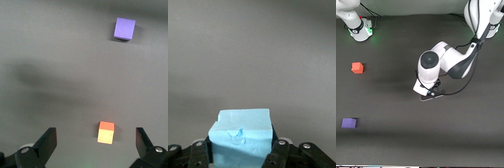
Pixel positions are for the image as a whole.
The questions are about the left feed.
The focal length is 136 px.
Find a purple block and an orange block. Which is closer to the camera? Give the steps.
Purple block: pixel (125, 29), depth ≈ 45.2 cm
Orange block: pixel (105, 132), depth ≈ 54.6 cm
Depths: 45.2 < 54.6
Closer to the camera: purple block
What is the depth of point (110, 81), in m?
0.556
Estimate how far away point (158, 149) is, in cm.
10.5
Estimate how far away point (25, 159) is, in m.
0.098
